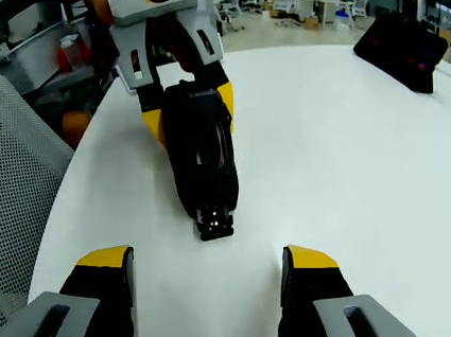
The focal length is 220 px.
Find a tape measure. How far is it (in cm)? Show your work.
Location: (201, 154)
Endpoints: (172, 166), (232, 152)
Apparent size = √((232 - 172)² + (166 - 152)²) = 62 px
True size ≈ 4.5 cm
Depth = focal length · true size / apparent size = 220 · 4.5 / 62 = 16.0 cm
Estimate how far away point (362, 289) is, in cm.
9.4
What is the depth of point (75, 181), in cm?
22.3
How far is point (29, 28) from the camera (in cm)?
160.7
